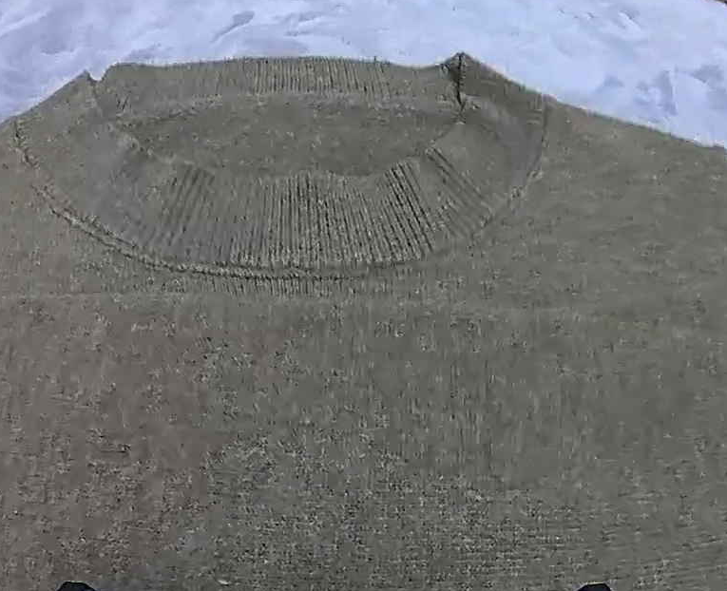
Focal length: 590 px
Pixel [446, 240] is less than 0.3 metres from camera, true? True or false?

True

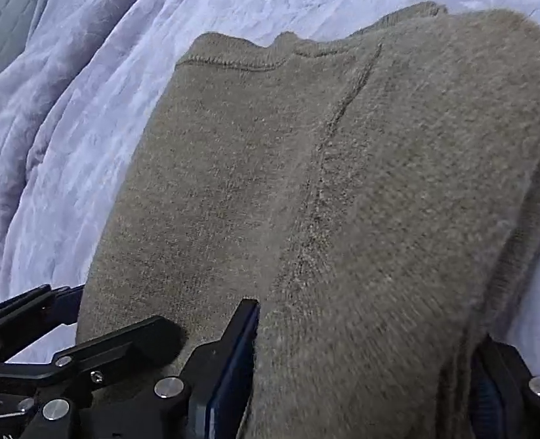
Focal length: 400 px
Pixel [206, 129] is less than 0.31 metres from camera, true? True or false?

True

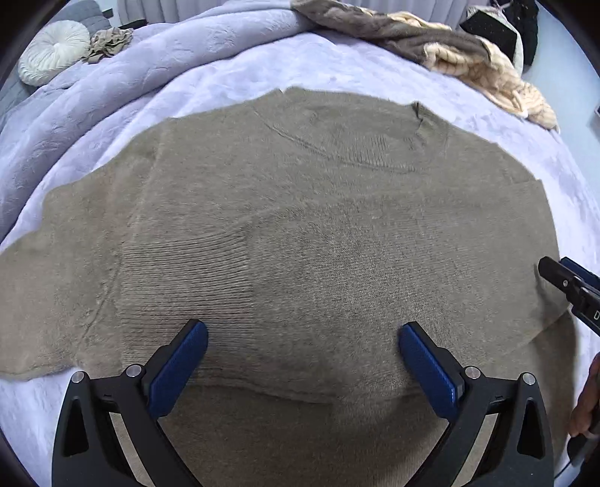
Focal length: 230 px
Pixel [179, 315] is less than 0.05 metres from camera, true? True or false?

False

